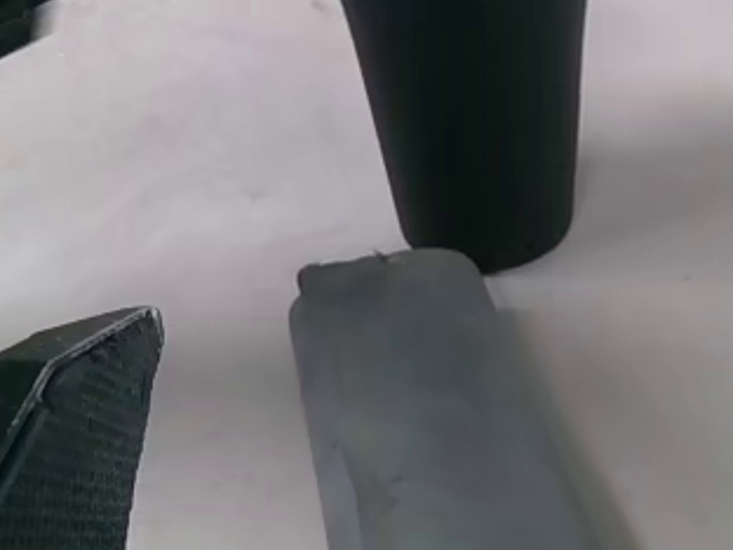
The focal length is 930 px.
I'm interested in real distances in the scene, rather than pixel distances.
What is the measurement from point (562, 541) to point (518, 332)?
0.314 feet

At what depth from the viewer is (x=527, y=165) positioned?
0.27m

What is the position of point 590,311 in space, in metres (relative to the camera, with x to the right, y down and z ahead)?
(0.066, 0.011, 0.274)

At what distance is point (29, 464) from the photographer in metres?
0.07

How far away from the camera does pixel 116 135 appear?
1.339 ft

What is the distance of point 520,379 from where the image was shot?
222 mm

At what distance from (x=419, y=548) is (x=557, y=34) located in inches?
5.55

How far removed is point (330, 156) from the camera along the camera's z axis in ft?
1.20

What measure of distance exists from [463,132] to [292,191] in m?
0.11

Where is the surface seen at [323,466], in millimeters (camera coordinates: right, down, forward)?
(-10, 44, 212)

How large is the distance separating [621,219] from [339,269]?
103 mm

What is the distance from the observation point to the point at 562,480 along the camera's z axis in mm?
198

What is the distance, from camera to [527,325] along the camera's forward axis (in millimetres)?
275

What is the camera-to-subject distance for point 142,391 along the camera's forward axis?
0.332 feet

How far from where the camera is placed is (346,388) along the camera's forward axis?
223mm

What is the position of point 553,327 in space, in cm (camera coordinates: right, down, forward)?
(5.5, 1.6, 27.2)
